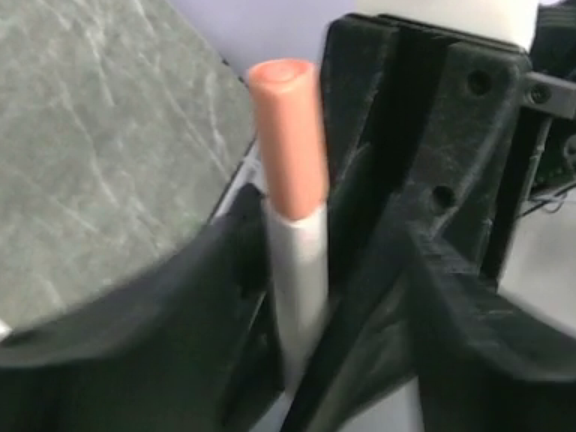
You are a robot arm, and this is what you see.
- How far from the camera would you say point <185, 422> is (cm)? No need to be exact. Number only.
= 11
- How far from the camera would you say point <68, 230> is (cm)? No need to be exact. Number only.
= 47
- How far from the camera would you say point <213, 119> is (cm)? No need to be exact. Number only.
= 66
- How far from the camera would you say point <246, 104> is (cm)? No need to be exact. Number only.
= 72
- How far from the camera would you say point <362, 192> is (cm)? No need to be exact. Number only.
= 18
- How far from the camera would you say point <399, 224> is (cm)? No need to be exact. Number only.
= 16
